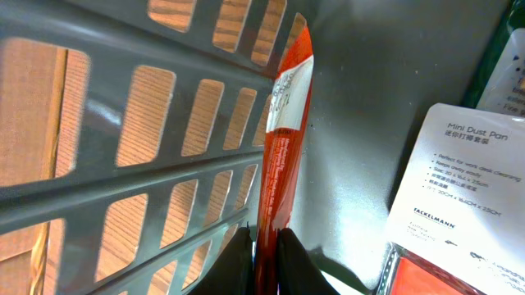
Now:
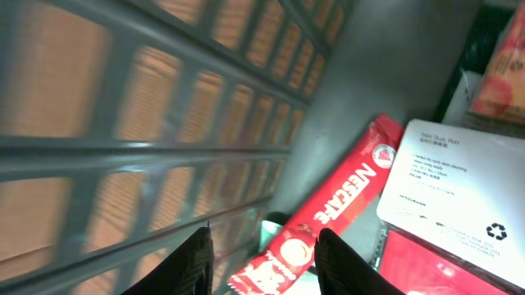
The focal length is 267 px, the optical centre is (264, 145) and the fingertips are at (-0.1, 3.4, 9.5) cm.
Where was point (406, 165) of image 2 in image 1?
[425, 169]
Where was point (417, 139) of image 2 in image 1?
[441, 133]
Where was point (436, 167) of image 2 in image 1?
[472, 174]
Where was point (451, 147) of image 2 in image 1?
[495, 145]
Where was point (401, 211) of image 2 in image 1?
[418, 233]
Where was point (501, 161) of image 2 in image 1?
out of view
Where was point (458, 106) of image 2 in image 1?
[504, 80]
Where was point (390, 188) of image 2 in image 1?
[401, 199]
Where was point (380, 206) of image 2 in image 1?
[389, 224]
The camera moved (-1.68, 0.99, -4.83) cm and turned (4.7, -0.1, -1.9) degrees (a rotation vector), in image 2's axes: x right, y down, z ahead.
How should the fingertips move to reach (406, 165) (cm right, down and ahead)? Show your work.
Same point in image 1: (425, 169)
Lens distortion: small
Corrected for the turn = (425, 169) rotated by (-4.7, 0.1, 1.9) degrees = (426, 197)
Parallax in y = 197 - 165 = 32 px
Pixels from centre = 197 - 145 = 52 px
Depth = (focal length * move down - pixels from centre * move ahead) / parallax = (267 * 0.99 - 52 * (-4.83)) / 32 = (264.33 - (-251.16)) / 32 = 515.49 / 32 = 16.1 cm
Right of the camera = (x - centre x) * depth / focal length = (406 - 264) * 16.1 / 267 = 8.6 cm
Down from the camera = (y - centre y) * depth / focal length = (165 - 145) * 16.1 / 267 = 1.2 cm
From the fingertips = (right, down, depth) - fingertips = (8.6, 1.2, 16.1) - (-0.1, 3.4, 9.5) = (8.7, -2.2, 6.6) cm
Between the fingers? no
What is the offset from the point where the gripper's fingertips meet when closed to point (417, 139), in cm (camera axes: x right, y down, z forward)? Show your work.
Same point in image 1: (441, 133)
Lens distortion: small
Corrected for the turn = (441, 133) rotated by (-4.7, 0.1, 1.9) degrees = (442, 161)
Parallax in x = 442 - 417 = 25 px
Pixels from centre = 442 - 264 = 178 px
Depth = (focal length * move right - pixels from centre * move ahead) / parallax = (267 * (-1.68) - 178 * (-4.83)) / 25 = (-448.56 - (-859.74)) / 25 = 411.18 / 25 = 16.4 cm
Right of the camera = (x - centre x) * depth / focal length = (417 - 264) * 16.4 / 267 = 9.4 cm
Down from the camera = (y - centre y) * depth / focal length = (139 - 145) * 16.4 / 267 = -0.4 cm
From the fingertips = (right, down, depth) - fingertips = (9.4, -0.4, 16.4) - (-0.1, 3.4, 9.5) = (9.5, -3.8, 6.9) cm
Between the fingers? no
